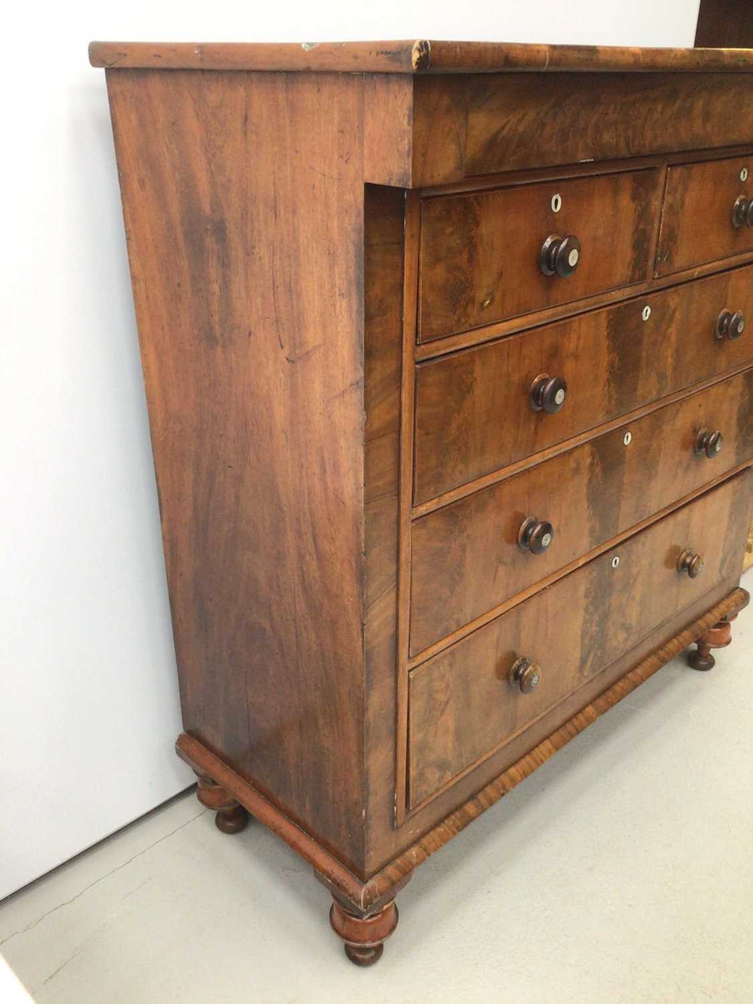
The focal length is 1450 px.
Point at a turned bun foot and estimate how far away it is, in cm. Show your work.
Position in the image: (363, 932)
Opposite edges: (332, 930), (391, 932)
Apparent size = √((391 - 332)² + (932 - 930)²) = 59 px
Real size ≈ 9.7 cm
Distance = focal length × real size / apparent size = 1450 × 9.7 / 59 = 238.4 cm
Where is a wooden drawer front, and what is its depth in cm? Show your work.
Position in the image: (513, 240)
Opposite edges: (421, 280), (658, 208)
Apparent size = √((658 - 421)² + (280 - 208)²) = 248 px
Real size ≈ 35.6 cm
Distance = focal length × real size / apparent size = 1450 × 35.6 / 248 = 208.1 cm
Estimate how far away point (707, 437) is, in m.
2.737
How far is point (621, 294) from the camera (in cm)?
232.5
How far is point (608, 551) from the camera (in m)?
2.588
